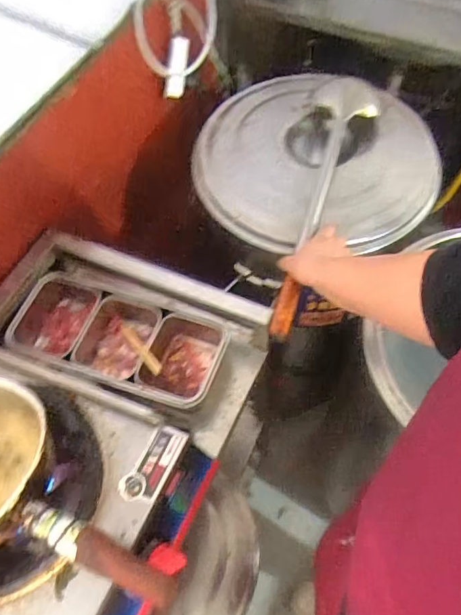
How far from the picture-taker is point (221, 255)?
116.6 cm

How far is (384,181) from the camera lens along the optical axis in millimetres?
851

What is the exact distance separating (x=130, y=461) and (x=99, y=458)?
0.04 m

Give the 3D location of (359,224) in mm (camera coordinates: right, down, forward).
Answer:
(214, -129, 793)

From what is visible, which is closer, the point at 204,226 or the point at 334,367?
the point at 204,226

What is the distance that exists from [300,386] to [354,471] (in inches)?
15.25

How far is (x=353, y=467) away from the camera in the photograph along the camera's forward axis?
96.3 cm

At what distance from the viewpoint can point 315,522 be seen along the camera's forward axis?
1271 millimetres

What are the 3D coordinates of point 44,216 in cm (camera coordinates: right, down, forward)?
(-36.4, -17.0, 102.1)

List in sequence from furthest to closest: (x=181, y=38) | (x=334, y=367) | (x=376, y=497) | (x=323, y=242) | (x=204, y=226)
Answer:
(x=334, y=367) → (x=204, y=226) → (x=181, y=38) → (x=323, y=242) → (x=376, y=497)

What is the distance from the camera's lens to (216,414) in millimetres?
753

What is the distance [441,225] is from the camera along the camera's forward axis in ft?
4.42

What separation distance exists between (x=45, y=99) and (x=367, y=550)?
2.948ft

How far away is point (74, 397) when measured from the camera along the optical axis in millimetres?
635

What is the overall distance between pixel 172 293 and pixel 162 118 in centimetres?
42.2

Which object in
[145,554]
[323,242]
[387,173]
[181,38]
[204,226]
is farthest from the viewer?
[204,226]

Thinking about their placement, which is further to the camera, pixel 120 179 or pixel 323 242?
pixel 120 179

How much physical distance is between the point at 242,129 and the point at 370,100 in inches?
8.97

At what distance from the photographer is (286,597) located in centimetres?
116.4

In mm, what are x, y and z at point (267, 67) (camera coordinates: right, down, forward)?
(97, -564, 1242)

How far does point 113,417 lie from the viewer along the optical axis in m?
0.63

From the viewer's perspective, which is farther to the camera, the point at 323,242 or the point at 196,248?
the point at 196,248

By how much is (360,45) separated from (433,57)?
0.17m
